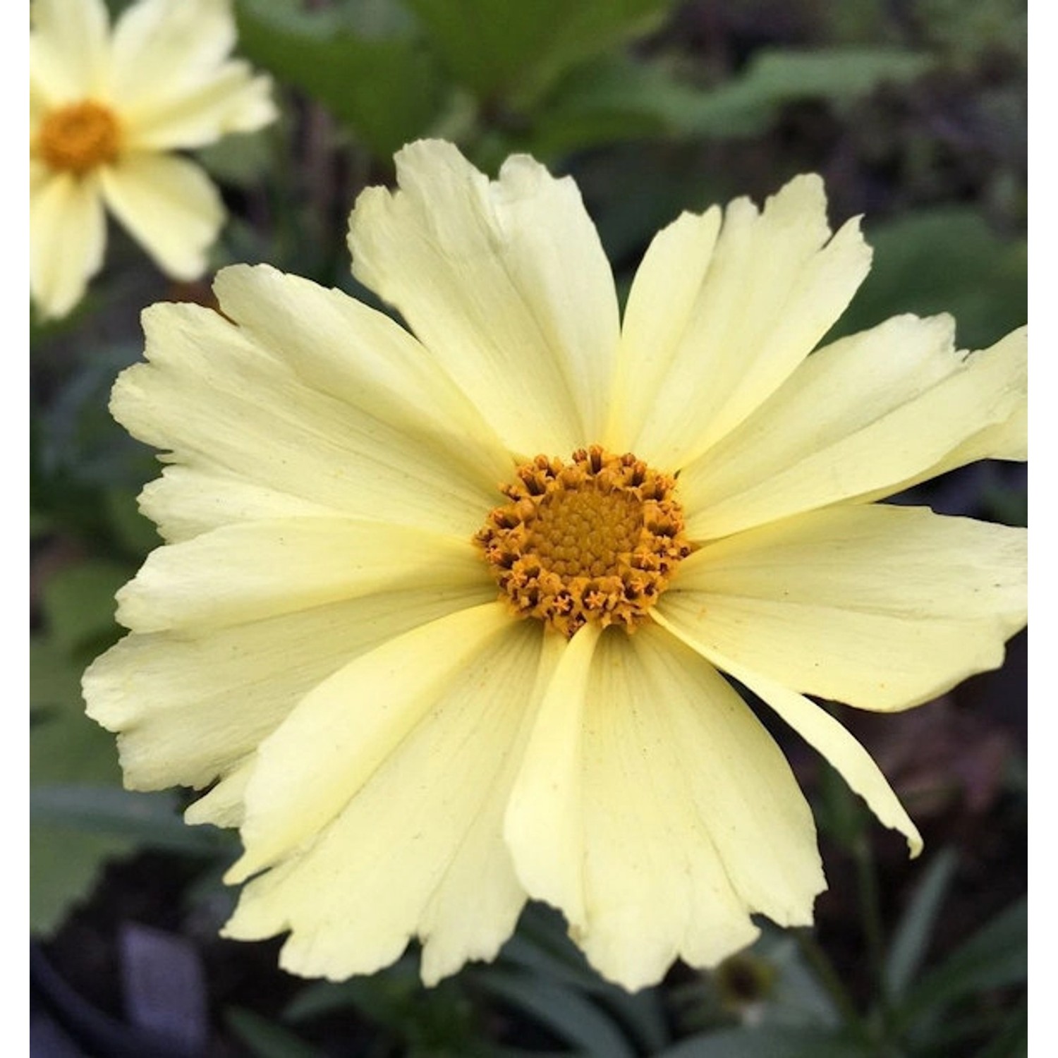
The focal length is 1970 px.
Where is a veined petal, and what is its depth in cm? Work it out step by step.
Pixel: (239, 680)
Opposite edges: (109, 728), (490, 585)
Apparent size = √((490 - 109)² + (728 - 585)²) = 407 px
Actual size ≈ 2.3 cm
Depth = focal length × actual size / apparent size = 1970 × 2.3 / 407 = 11.1 cm
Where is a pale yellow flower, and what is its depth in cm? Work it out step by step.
Pixel: (548, 700)
Opposite edges: (97, 719), (1024, 402)
Apparent size = √((1024 - 97)² + (719 - 402)²) = 980 px
Actual size ≈ 5.6 cm
Depth = focal length × actual size / apparent size = 1970 × 5.6 / 980 = 11.3 cm
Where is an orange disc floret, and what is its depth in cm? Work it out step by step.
Pixel: (584, 539)
Opposite edges: (487, 558), (681, 522)
Apparent size = √((681 - 487)² + (558 - 522)²) = 197 px
Actual size ≈ 1.2 cm
Depth = focal length × actual size / apparent size = 1970 × 1.2 / 197 = 12.0 cm
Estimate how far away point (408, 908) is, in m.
0.10
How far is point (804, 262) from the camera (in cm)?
11.5
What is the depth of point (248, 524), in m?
0.11
